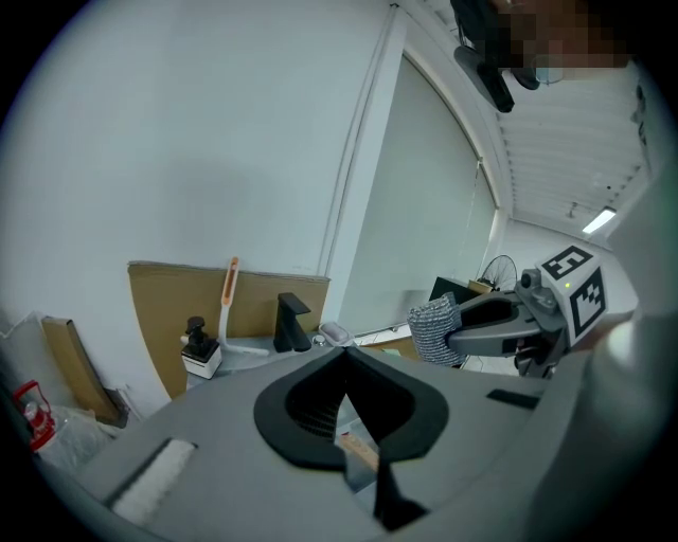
[INFO] proximity winner the point at [202, 359] vs the point at [363, 125]: point at [202, 359]
[INFO] the orange-handled brush at [228, 296] depth estimate (cm): 35.9
[INFO] lens-to-black faucet at [288, 322] distance (cm): 39.1
[INFO] distance camera to the point at [448, 270] (cm): 158.9
[INFO] depth of the point at [399, 350] (cm): 77.2
